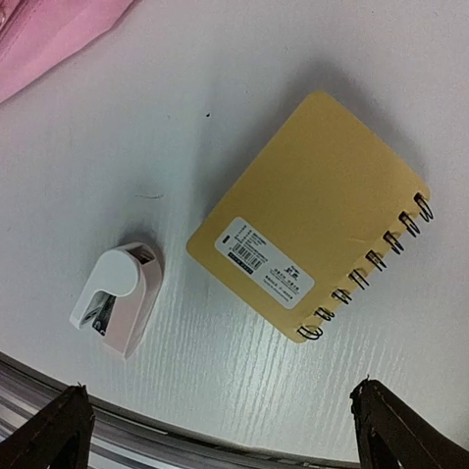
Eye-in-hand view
> If the stapler were packed so it is in the same image column as the notebook, would that mean pushing it right?
Yes.
> Using only one horizontal arrow key, which one, left or right, walks a crosshair from the stapler onto the notebook?
Right.
> If the robot collected items in top-down order as shown in the photo, which of the stapler or the notebook would be collected earlier?
The notebook.
